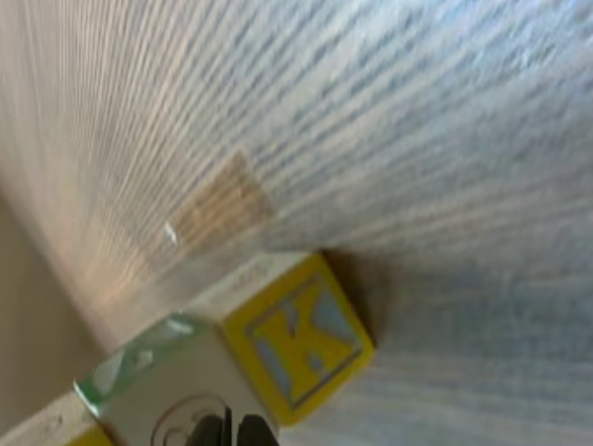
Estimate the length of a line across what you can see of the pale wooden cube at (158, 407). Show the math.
Actual size ≈ 2.7 cm
Endpoints: (113, 435), (234, 361)
Size in the image = √((234 − 113)² + (435 − 361)²) = 142 px
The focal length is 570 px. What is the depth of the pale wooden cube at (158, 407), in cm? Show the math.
Distance from the camera = focal length × actual size ÷ size in the image = 570 × 2.7 ÷ 142 = 10.8 cm
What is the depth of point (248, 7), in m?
0.104
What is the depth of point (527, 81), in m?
0.067
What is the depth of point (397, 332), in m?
0.124
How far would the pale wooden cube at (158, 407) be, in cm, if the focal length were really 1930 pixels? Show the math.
Distance from the camera = focal length × actual size ÷ size in the image = 1930 × 2.7 ÷ 142 = 36.7 cm
